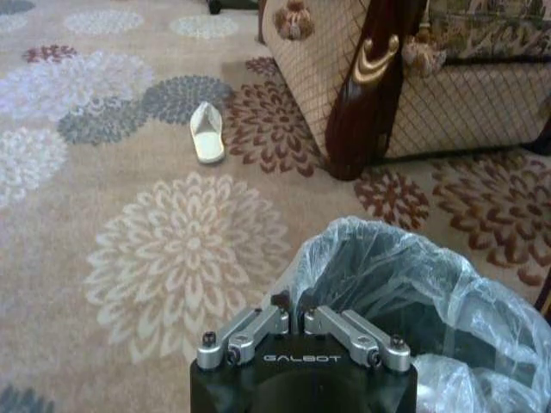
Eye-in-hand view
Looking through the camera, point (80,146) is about 83.4 cm away.
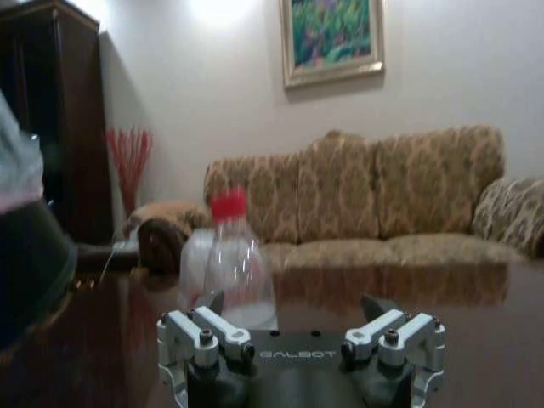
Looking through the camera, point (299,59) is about 229.5 cm away.
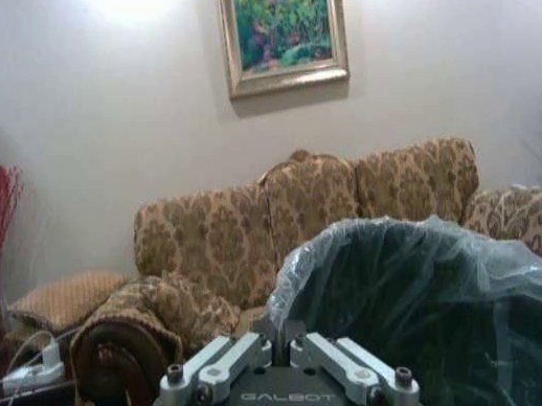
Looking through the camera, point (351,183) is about 202.4 cm away.
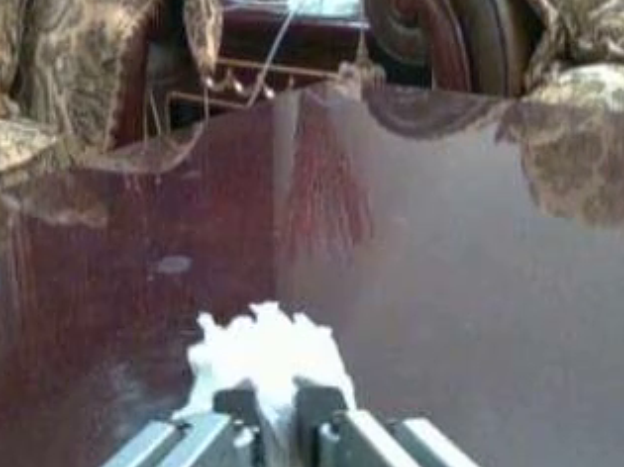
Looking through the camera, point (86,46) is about 107.1 cm away.
